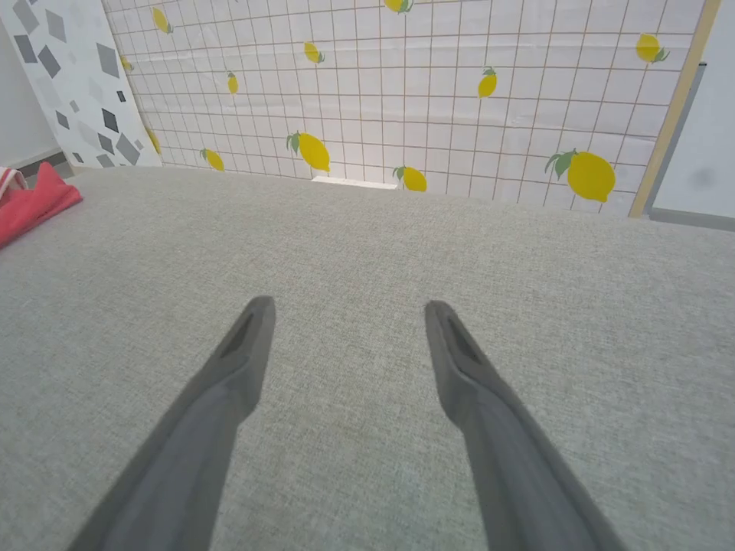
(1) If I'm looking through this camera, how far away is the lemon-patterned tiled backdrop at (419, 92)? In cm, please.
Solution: About 67.4 centimeters.
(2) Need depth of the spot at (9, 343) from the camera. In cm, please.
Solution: Approximately 17.9 centimeters.
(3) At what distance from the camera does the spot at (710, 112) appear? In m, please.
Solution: 0.669 meters from the camera.
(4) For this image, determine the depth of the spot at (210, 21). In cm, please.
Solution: Roughly 73.9 centimeters.
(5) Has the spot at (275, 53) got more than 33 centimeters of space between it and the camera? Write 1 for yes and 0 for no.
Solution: 1
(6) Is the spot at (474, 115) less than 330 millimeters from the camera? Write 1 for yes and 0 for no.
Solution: 0
